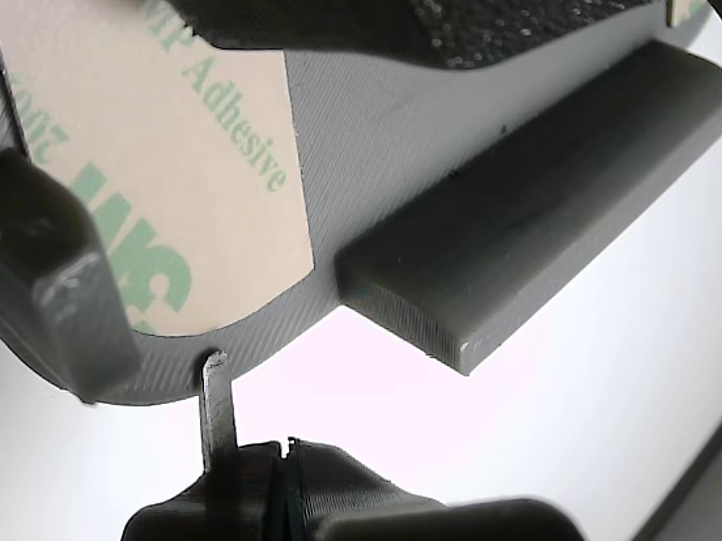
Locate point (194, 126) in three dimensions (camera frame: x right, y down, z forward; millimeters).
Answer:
(-17, -15, 89)

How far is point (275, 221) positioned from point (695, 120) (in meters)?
0.080

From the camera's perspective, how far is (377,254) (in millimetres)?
116

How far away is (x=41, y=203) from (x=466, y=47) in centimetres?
3.4

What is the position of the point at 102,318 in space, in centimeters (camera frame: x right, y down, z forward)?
(-1.9, 0.3, 6.4)

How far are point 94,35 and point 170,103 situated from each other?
0.013 m

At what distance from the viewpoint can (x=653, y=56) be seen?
0.508 ft

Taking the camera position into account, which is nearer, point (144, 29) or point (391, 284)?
point (144, 29)

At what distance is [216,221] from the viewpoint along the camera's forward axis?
9.6 cm

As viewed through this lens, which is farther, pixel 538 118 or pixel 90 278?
pixel 538 118

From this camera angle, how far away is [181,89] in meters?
0.085

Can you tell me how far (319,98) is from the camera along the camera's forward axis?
102 millimetres

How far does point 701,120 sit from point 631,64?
1.8 centimetres

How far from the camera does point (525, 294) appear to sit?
114 mm

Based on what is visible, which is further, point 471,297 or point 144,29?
point 471,297

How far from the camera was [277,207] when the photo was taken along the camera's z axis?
0.103 metres

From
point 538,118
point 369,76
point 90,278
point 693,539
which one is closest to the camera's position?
point 90,278

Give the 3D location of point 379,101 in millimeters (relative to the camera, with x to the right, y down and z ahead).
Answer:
(2, -21, 110)

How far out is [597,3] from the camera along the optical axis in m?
0.061

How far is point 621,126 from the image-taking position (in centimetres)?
13.8

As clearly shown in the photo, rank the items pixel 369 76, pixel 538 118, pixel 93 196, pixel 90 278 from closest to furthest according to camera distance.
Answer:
1. pixel 90 278
2. pixel 93 196
3. pixel 369 76
4. pixel 538 118

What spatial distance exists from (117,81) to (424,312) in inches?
1.89
